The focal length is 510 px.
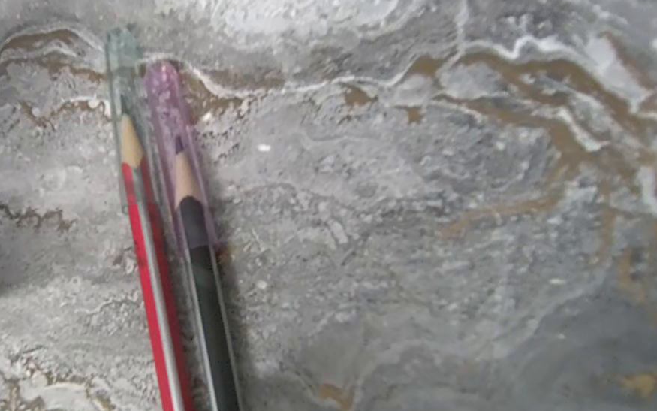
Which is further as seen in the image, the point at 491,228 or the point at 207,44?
the point at 207,44

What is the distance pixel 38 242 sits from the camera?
12.7cm

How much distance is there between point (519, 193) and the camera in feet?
0.376

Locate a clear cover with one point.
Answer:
[122,67]

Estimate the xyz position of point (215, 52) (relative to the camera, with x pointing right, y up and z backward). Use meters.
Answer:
(-0.030, 0.037, -0.133)

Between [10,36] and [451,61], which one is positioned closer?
[451,61]

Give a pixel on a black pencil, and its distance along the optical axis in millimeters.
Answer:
[217, 339], 112 millimeters

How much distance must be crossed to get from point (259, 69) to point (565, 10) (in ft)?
0.207

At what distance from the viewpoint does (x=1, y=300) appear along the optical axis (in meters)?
0.124

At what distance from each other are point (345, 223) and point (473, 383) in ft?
0.129

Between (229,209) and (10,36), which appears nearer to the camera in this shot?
(229,209)

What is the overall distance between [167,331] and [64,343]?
0.105ft

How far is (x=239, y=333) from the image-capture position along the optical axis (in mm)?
114

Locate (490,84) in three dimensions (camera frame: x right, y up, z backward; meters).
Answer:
(0.031, 0.022, -0.121)

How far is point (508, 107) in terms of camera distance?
0.119 meters

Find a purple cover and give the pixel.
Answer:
[170, 97]

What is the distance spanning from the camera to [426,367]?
0.108m

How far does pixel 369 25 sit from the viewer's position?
0.421ft

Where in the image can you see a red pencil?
[173, 377]

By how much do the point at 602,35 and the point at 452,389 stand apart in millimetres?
71

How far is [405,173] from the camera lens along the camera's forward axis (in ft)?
0.389
